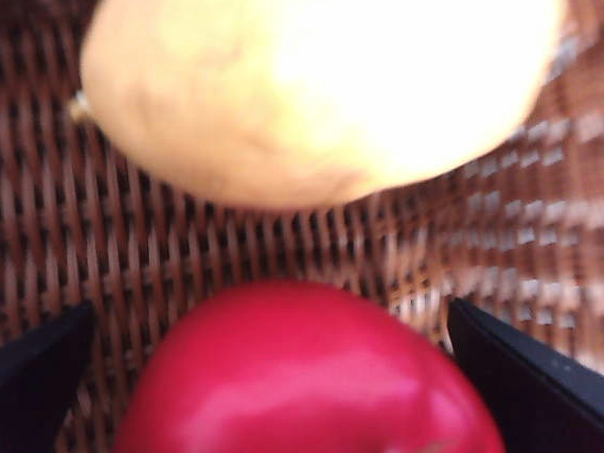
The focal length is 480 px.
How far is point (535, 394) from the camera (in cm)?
8.6
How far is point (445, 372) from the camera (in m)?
0.087
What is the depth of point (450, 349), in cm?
15.8
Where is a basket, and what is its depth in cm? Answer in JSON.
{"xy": [45, 222], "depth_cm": 13.1}
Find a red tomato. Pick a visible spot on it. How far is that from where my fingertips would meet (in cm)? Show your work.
Where the fingertips would meet: pixel (276, 314), depth ≈ 12.3 cm
Red tomato: pixel (280, 367), depth ≈ 8.0 cm
Ahead = object depth - fingertip depth = 8.0 - 12.3 = -4.3 cm
Right of the fingertips ≈ 0.0 cm
Down from the fingertips ≈ -0.2 cm
Straight-line distance = √(ahead² + right² + down²) = √((-4.3)² + 0.0² + (-0.2)²) = 4.3 cm
